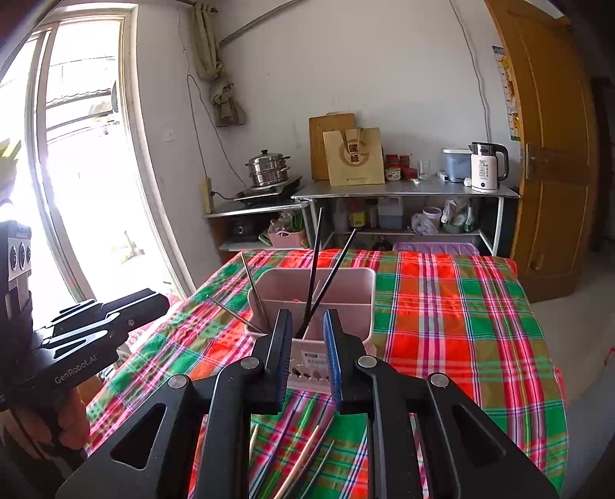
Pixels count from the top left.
The actual distance between the surface at column 371, row 134 and the surface at column 341, row 184 is close to 0.34 m.
The actual distance between the surface at column 303, row 64 and the surface at column 188, row 266 is close to 1.57 m.
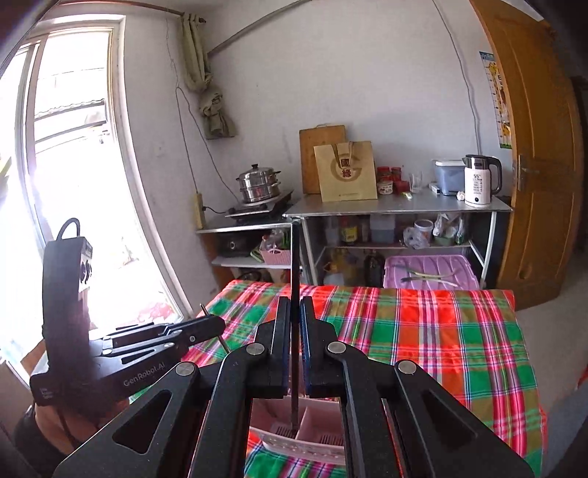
The actual distance between the surface at column 251, row 375 and the surface at column 193, row 227 is close to 1.48 m.
The actual distance between the surface at column 424, row 347 and the surface at column 447, row 153 is close to 1.29 m.
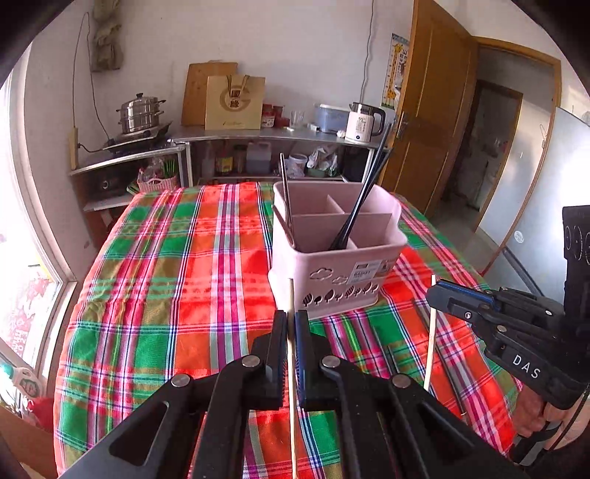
The actual distance between the surface at column 443, row 108 and the surface at column 375, row 252 is close to 1.62 m.
The actual distance between the surface at column 236, row 268 and the surface at column 100, row 300 is close to 0.22 m.
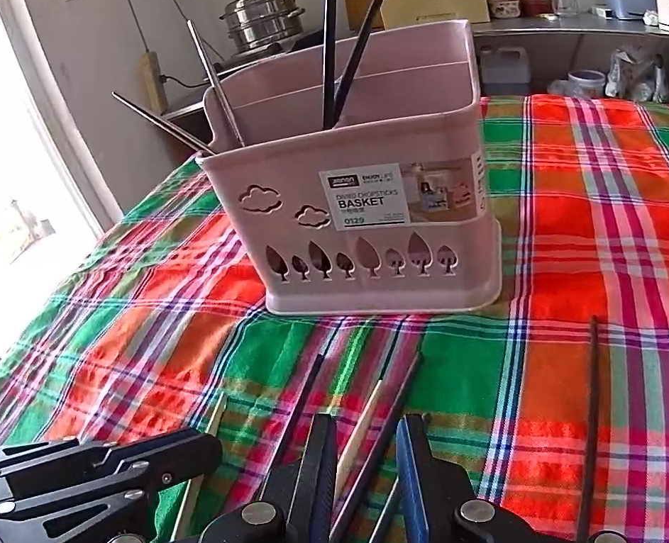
The actual distance between the surface at column 328, row 305 and the surface at column 97, row 230 is close to 1.38 m.
The actual distance between the surface at column 433, row 356 and the surface at column 447, row 316 is close to 0.03 m.
